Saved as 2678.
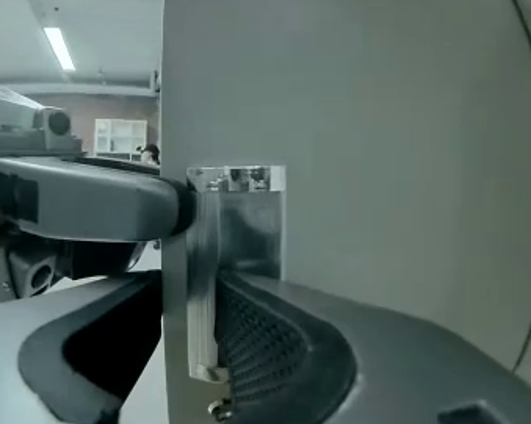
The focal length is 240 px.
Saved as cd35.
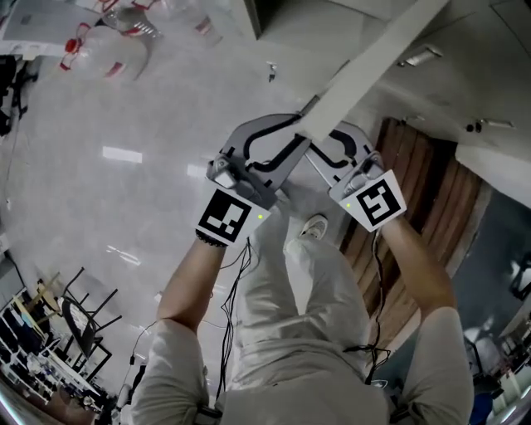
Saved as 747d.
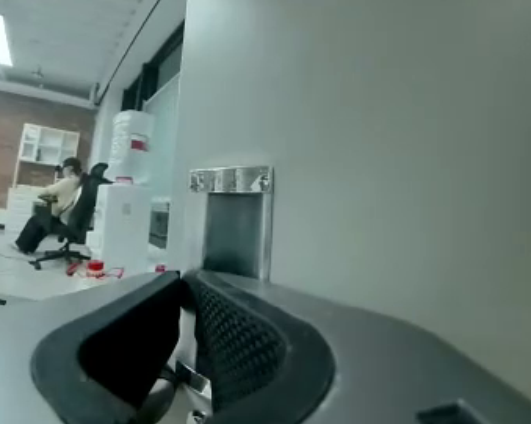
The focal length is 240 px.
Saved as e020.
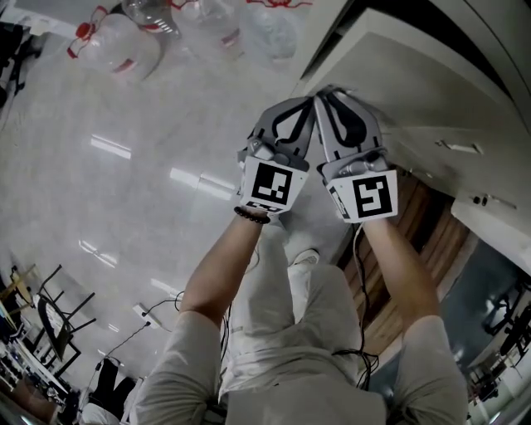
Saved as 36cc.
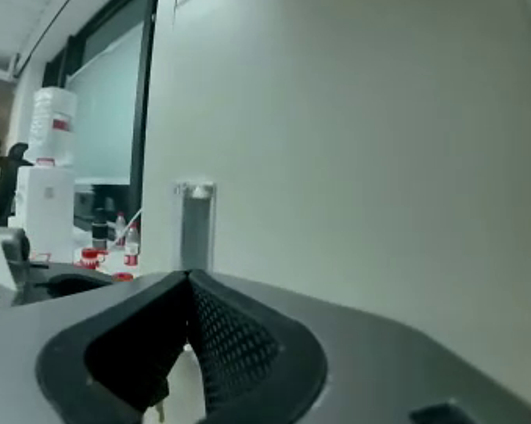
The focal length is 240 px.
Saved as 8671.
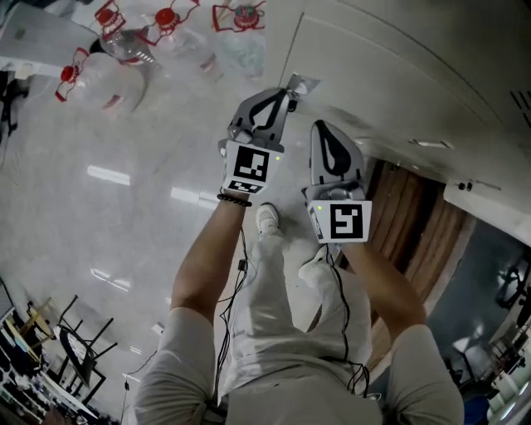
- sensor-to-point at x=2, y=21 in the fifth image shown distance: 1.10 meters
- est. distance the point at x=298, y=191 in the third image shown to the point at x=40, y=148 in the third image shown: 4.69 meters
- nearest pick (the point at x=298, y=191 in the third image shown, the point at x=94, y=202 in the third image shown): The point at x=298, y=191 in the third image shown
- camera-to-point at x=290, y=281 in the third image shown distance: 0.11 meters
